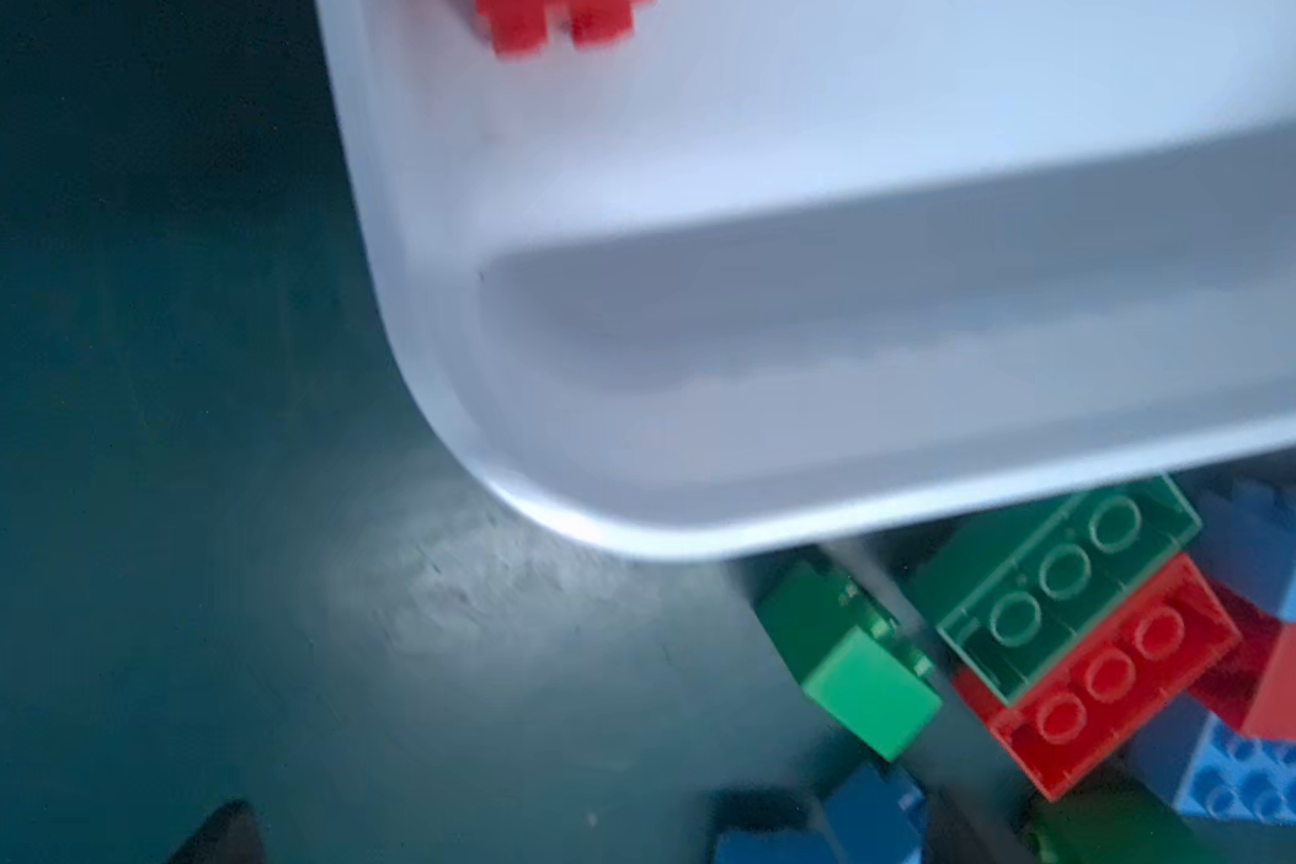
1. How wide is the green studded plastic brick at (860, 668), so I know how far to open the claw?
26 mm
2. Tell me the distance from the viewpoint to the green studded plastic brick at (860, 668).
196 mm
